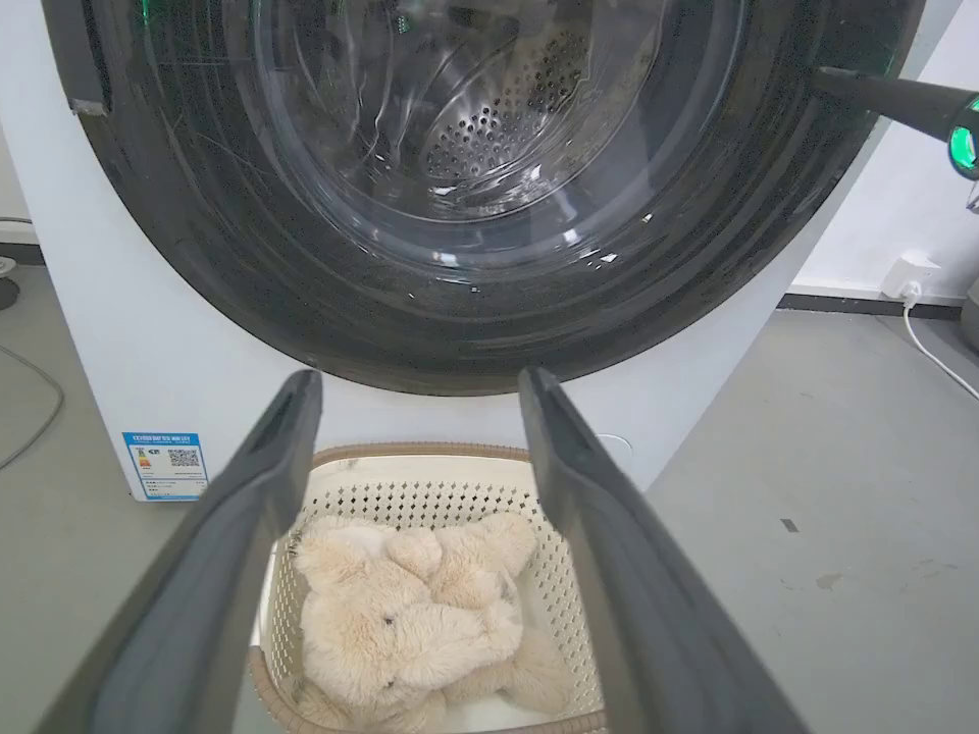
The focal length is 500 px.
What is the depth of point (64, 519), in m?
0.55
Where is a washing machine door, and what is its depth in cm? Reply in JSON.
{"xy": [415, 325], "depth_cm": 39.7}
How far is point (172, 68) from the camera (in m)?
0.27
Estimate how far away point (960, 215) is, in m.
1.07
